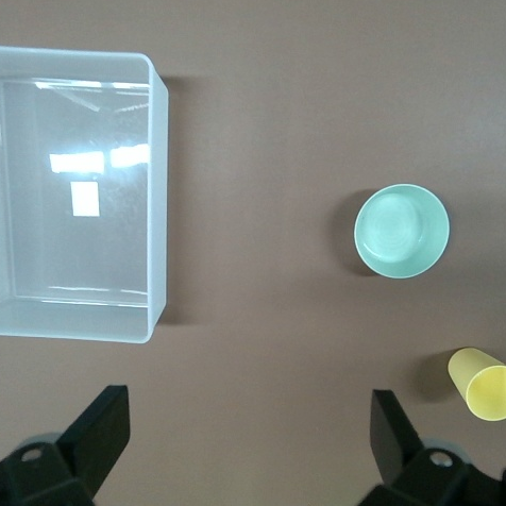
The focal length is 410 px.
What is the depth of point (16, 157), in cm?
54.5
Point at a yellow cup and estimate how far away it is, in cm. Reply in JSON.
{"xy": [491, 389], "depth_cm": 56.3}
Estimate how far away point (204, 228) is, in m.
0.562
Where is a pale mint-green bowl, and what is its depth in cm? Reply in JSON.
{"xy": [402, 231], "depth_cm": 56.3}
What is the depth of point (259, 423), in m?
0.617
